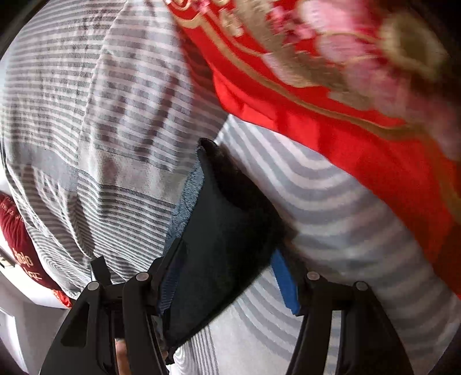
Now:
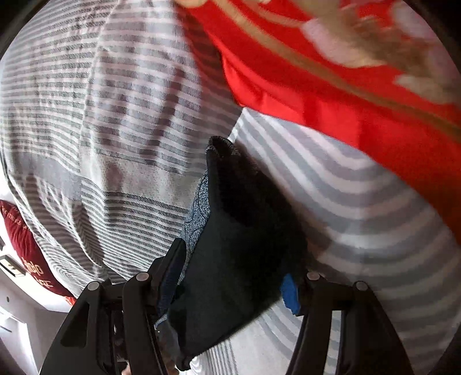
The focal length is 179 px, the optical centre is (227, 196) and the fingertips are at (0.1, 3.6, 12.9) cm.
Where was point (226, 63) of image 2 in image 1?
[215, 76]
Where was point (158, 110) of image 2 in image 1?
[153, 112]
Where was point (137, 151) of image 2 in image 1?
[132, 148]
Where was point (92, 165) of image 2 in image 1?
[90, 158]
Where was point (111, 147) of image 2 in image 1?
[108, 143]
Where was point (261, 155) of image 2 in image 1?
[241, 157]
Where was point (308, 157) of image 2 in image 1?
[278, 159]
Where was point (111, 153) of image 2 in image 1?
[108, 149]
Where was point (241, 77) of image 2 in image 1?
[227, 89]
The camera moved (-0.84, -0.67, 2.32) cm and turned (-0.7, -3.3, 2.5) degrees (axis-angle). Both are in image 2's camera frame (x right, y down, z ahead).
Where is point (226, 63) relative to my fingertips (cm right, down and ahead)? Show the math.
In image 1: (215, 76)
Lens distortion: significant, but it mostly cancels in the depth
With the camera's turn undone = (215, 76) rotated by (0.7, 3.3, -2.5) degrees = (220, 74)
Parallax in y = 74 - 63 = 11 px
Pixels from centre = 74 - 196 = -122 px
Depth = (focal length * move down - pixels from centre * move ahead) / parallax = (179 * (-0.67) - (-122) * 2.32) / 11 = (-119.93 - (-283.04)) / 11 = 163.11 / 11 = 14.8 cm
Right of the camera ~ -0.1 cm
Down from the camera ~ -13.9 cm
Offset = (right, down, depth) - fingertips = (-0.1, -13.9, 14.8) - (0.1, 3.6, 12.9) = (-0.2, -17.5, 1.9) cm
Between the fingers? no
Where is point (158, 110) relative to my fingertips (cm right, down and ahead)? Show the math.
In image 1: (153, 112)
Lens distortion: too large to triangulate
Estimated depth ~ 17.1 cm
Right of the camera ~ -7.7 cm
Down from the camera ~ -9.6 cm
Offset = (right, down, depth) - fingertips = (-7.7, -9.6, 17.1) - (0.1, 3.6, 12.9) = (-7.8, -13.2, 4.2) cm
Between the fingers? no
